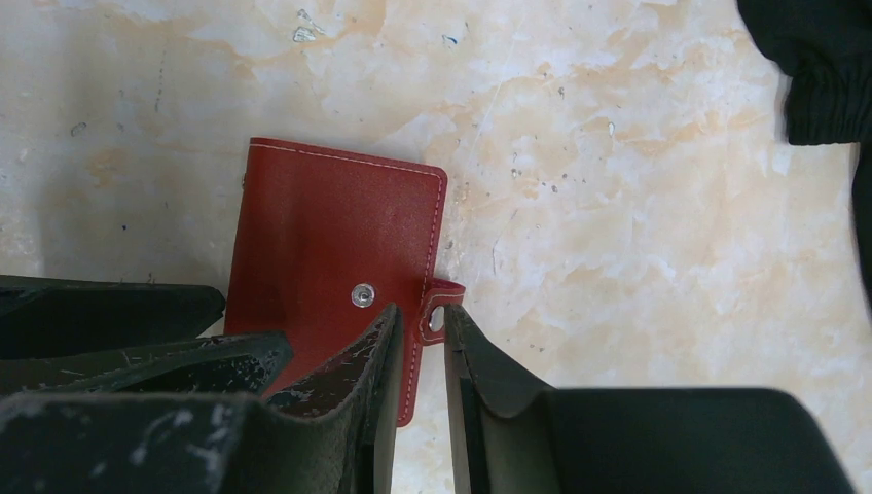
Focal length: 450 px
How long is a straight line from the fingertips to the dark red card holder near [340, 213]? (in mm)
48 mm
